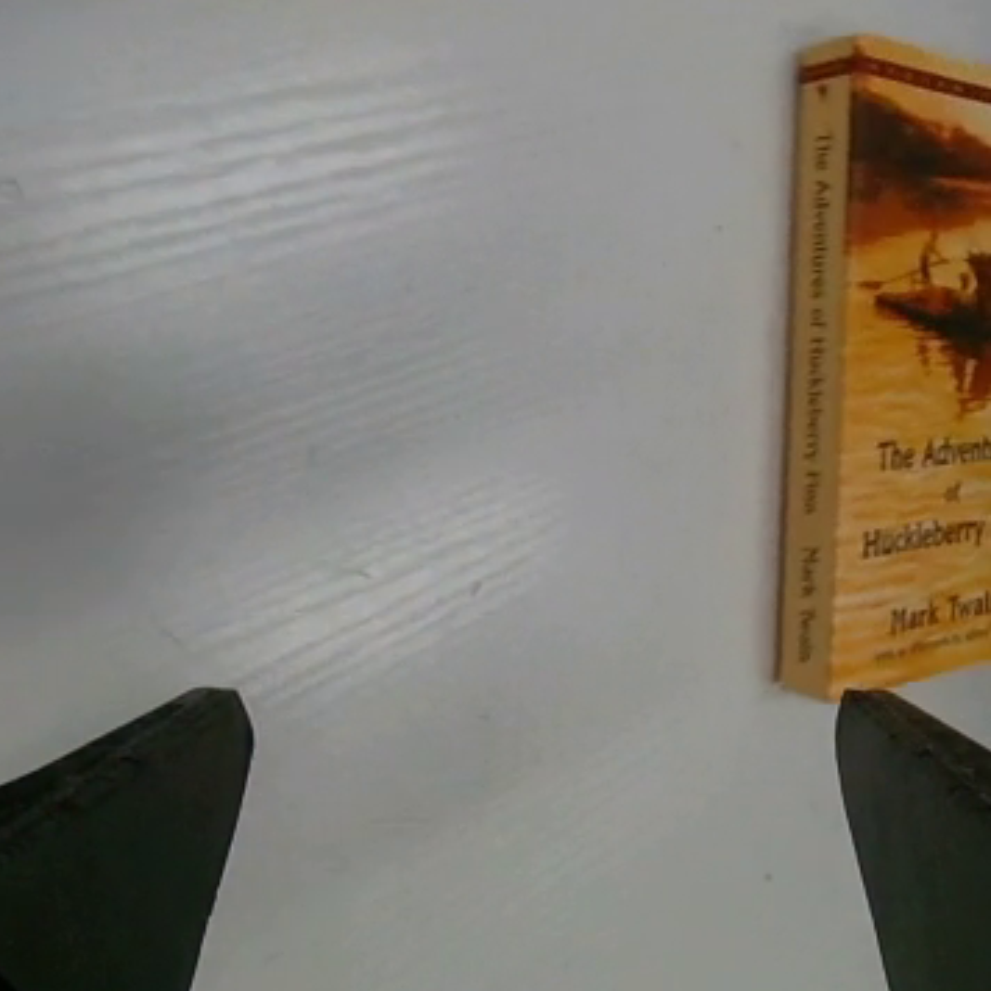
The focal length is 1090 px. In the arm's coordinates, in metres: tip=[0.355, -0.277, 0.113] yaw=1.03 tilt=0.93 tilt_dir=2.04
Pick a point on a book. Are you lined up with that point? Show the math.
Book: at (936, 160)
Spot straight below the gripper: (287, 611)
Gap right in the picture ≈ 0.177 m
Gap up in the picture ≈ 0.109 m
Picture right, in the arm's axes = (cos(yaw), sin(yaw)) = (cos(1.03), sin(1.03)) = (0.515, 0.857)
Picture up, in the arm's axes = (-sin(yaw), cos(yaw)) = (-0.857, 0.515)
Move = gap right * picture right + gap up * picture up = 0.177 * (0.515, 0.857) + 0.109 * (-0.857, 0.515) = (-0.002, 0.208) m
Goal = tip + move = (0.355, -0.277) + (-0.002, 0.208) = (0.353, -0.069) m
Length of the move = sqrt((-0.002)^2 + 0.208^2) = 0.208 m
Lined up (within 0.02 m)? 0.208 >= 0.02, so no
